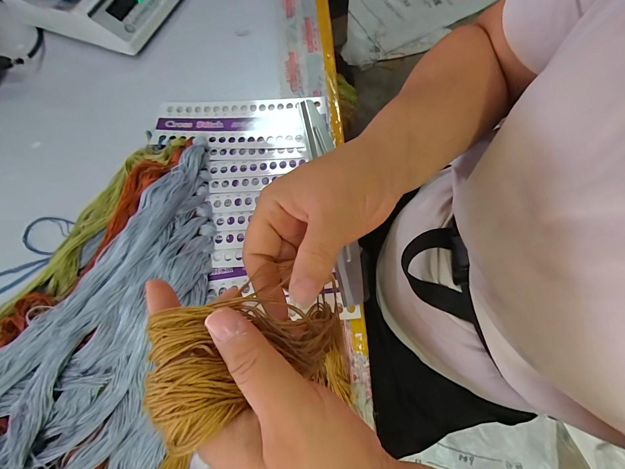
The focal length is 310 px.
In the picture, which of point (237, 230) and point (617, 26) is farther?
point (237, 230)

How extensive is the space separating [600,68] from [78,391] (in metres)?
0.49

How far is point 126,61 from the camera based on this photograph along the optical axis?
490mm

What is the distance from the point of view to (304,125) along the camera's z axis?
0.44m

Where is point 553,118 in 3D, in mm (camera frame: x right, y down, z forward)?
(151, -73, 192)

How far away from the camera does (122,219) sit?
14.74 inches

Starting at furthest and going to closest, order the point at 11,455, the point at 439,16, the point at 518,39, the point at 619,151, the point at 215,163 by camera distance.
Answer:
the point at 439,16 → the point at 215,163 → the point at 11,455 → the point at 518,39 → the point at 619,151

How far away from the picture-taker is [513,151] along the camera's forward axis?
225mm

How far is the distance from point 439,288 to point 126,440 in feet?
1.15

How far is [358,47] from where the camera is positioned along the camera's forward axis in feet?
4.13

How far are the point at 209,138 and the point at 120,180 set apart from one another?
13.1cm

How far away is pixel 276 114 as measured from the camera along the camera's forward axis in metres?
0.45

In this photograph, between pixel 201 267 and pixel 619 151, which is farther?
pixel 201 267

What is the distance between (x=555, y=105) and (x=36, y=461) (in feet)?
1.68

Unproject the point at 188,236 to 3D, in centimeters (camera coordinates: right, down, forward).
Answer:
(-14.8, 0.3, 36.4)

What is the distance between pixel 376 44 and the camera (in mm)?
1262

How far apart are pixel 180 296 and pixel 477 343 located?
0.31 m

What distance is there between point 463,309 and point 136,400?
1.121 ft

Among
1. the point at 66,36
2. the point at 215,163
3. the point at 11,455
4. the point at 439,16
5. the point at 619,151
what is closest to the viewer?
the point at 619,151

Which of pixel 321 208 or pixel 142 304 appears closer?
pixel 321 208

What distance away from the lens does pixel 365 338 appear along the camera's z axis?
341mm

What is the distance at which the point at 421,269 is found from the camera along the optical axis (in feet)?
1.05

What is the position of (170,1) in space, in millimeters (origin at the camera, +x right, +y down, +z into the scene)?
(-237, -390, 513)
